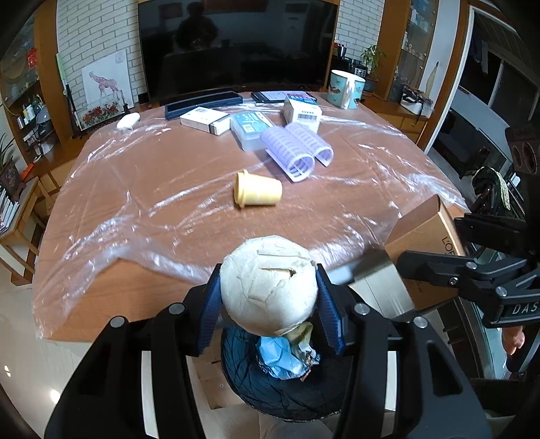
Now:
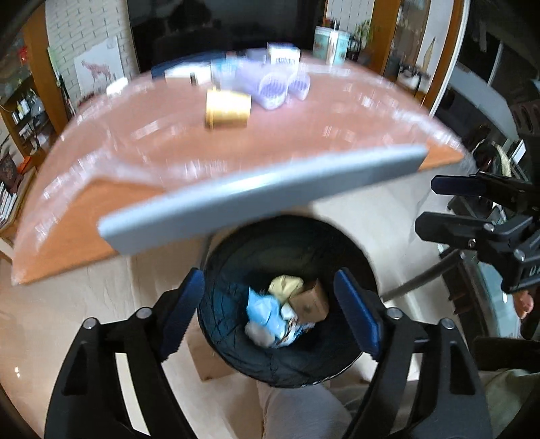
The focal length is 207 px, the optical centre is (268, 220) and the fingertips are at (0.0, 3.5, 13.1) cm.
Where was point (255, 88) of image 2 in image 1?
[282, 161]
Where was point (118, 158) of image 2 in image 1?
[146, 238]
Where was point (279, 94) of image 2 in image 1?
[306, 170]
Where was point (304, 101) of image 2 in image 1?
[327, 169]
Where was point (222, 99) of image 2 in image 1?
[254, 182]
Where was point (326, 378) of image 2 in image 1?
[330, 414]
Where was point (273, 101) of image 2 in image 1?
[300, 177]
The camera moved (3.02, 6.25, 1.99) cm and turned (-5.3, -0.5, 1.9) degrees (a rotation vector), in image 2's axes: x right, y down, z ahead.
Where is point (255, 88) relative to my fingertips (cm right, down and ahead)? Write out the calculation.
Same point in image 1: (282, 161)
Lens distortion: too large to triangulate
Estimated depth ≈ 20.1 cm
Right of the camera ≈ -1.4 cm
Down from the camera ≈ -14.9 cm
From the fingertips = (right, down, depth) − fingertips = (-1.4, -14.9, 20.1) − (0.0, 3.5, 13.1) = (-1.4, -18.4, 7.0) cm
Between the fingers? no
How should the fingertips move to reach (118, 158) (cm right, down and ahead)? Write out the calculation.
Same point in image 1: (146, 238)
Lens distortion: too large to triangulate
Estimated depth ≈ 15.7 cm
Right of the camera ≈ -14.6 cm
Down from the camera ≈ -6.0 cm
From the fingertips = (right, down, depth) − fingertips = (-14.6, -6.0, 15.7) − (0.0, 3.5, 13.1) = (-14.6, -9.5, 2.6) cm
Between the fingers? no
